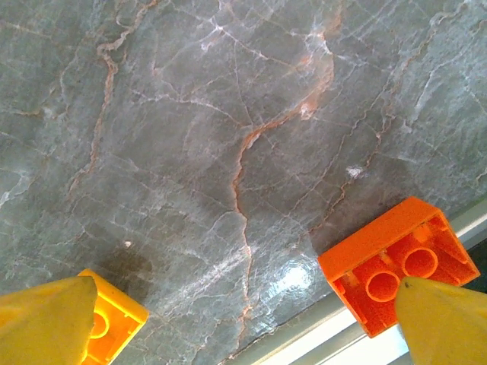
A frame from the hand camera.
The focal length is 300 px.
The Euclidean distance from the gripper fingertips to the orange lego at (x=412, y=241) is 2.9 inches.
